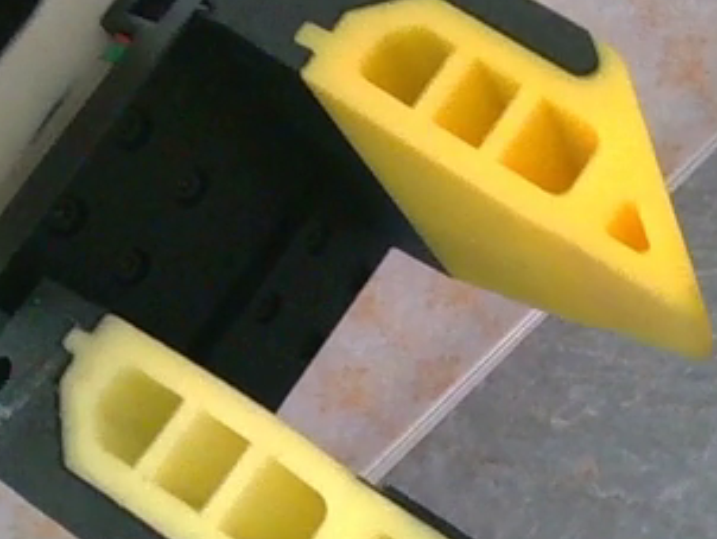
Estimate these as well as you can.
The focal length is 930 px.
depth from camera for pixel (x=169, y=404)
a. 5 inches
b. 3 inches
a. 5 inches
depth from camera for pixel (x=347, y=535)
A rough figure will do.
4 inches
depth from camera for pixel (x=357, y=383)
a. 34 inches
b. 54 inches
a. 34 inches
